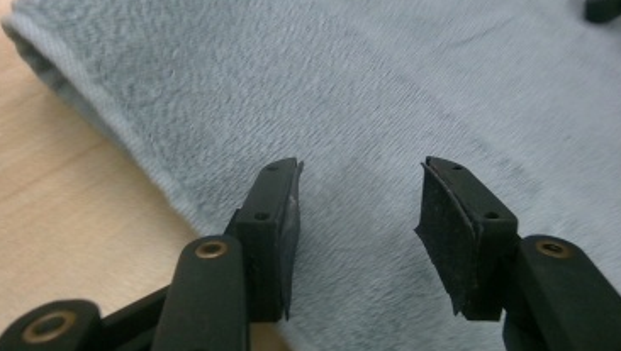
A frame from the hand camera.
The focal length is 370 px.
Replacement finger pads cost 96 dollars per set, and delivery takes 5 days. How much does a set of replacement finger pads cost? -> A set of replacement finger pads costs 96 dollars.
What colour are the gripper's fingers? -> Black
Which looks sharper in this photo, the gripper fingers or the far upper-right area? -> The gripper fingers look sharper than the far upper-right area.
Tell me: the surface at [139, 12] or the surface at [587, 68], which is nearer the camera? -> The surface at [139, 12]
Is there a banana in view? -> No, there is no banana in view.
